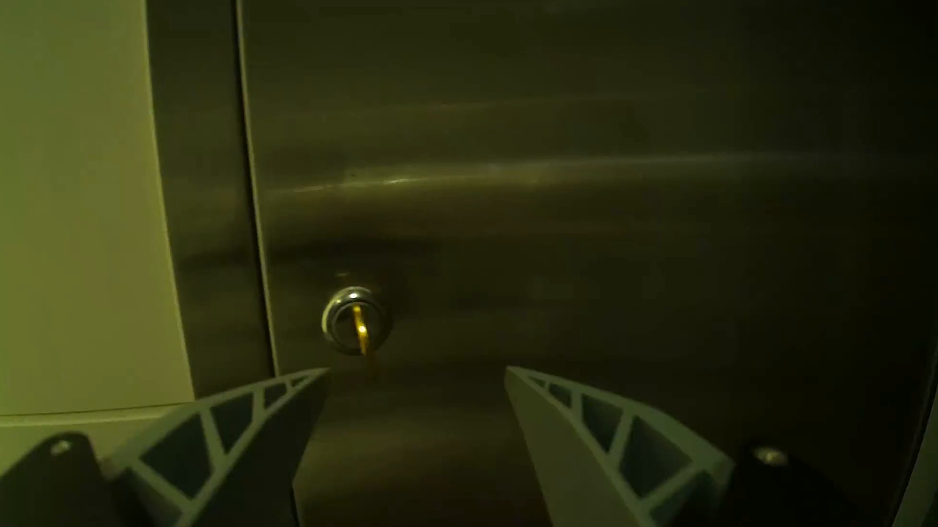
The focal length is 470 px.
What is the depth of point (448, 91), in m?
0.137
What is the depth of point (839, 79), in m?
0.161
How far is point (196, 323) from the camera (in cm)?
13.3
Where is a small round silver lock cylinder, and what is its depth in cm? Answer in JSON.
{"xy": [339, 312], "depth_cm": 14.0}
